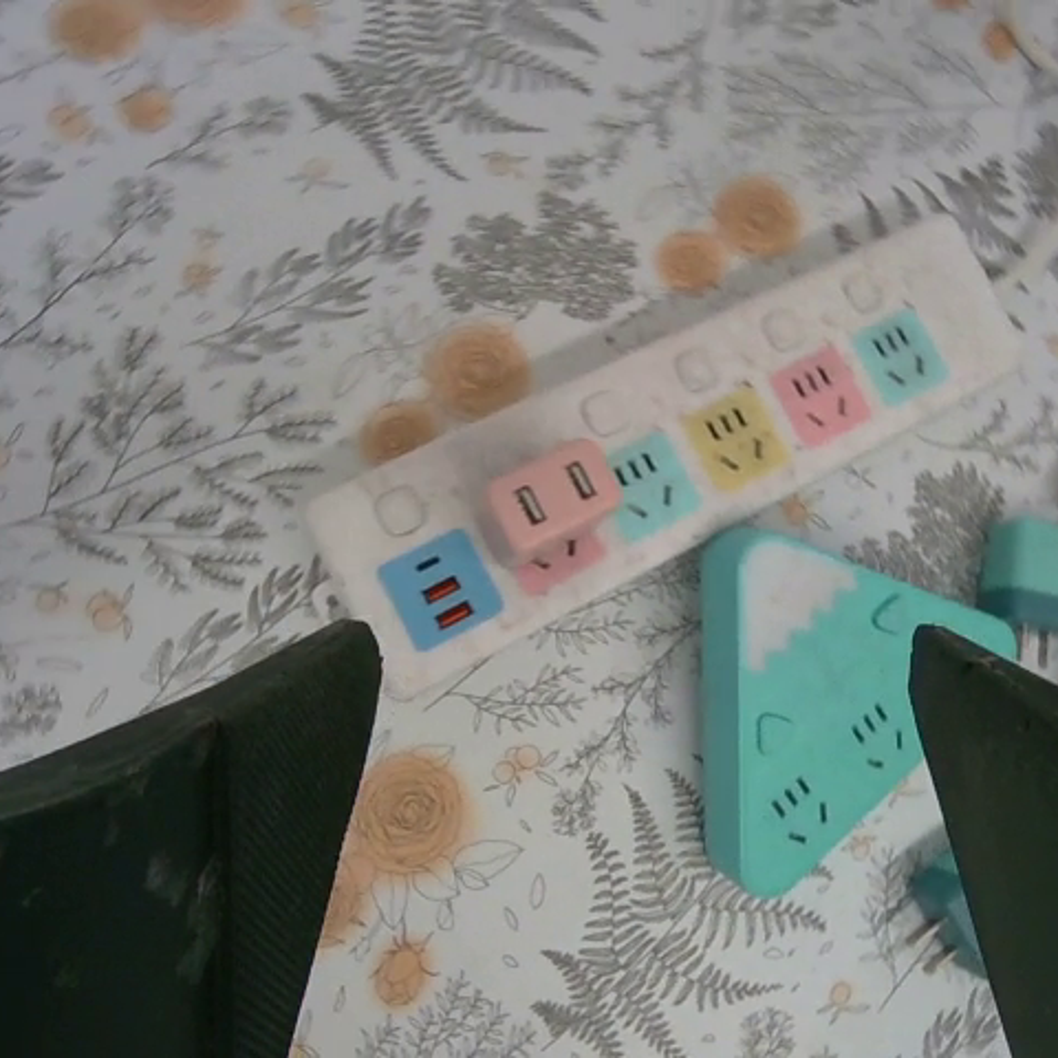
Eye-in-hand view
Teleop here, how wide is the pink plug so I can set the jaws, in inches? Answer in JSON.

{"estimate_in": 1.1}

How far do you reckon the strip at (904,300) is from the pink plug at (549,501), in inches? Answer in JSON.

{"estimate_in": 7.5}

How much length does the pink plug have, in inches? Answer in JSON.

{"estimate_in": 1.6}

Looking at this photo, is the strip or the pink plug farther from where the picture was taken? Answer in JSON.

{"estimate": "strip"}

